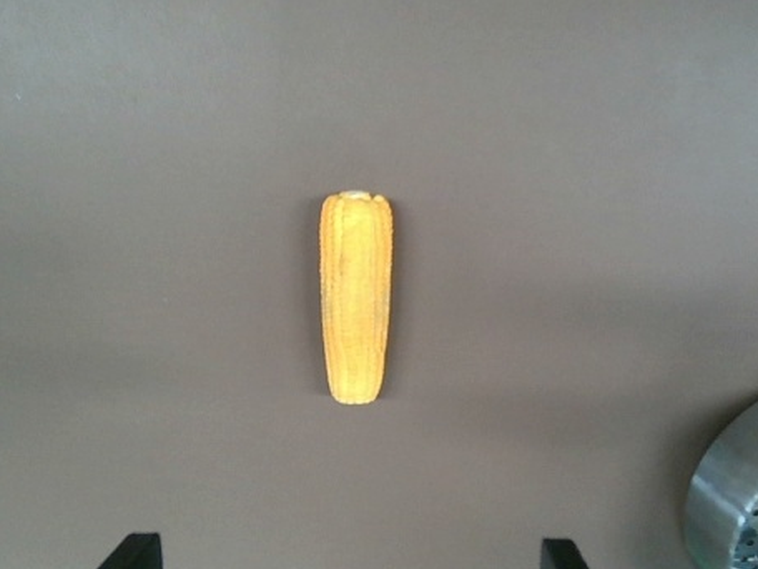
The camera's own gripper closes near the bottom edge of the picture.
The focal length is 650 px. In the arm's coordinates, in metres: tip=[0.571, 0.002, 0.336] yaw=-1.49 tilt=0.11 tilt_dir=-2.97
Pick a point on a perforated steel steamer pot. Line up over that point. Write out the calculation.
Perforated steel steamer pot: pixel (745, 501)
Going straight down, the gripper lands at: (375, 308)
Offset right in the picture ≈ 0.262 m
Offset up in the picture ≈ -0.136 m
Picture right, in the arm's axes = (cos(yaw), sin(yaw)) = (cos(-1.49), sin(-1.49)) = (0.081, -0.997)
Picture up, in the arm's axes = (-sin(yaw), cos(yaw)) = (0.997, 0.081)
Move = offset right * picture right + offset up * picture up = 0.262 * (0.081, -0.997) + (-0.136) * (0.997, 0.081) = (-0.114, -0.272) m
Goal = tip + move = (0.571, 0.002) + (-0.114, -0.272) = (0.457, -0.270) m
Length of the move = sqrt((-0.114)^2 + (-0.272)^2) = 0.295 m
Lined up to begin with (within 0.02 m)? 0.295 >= 0.02, so no
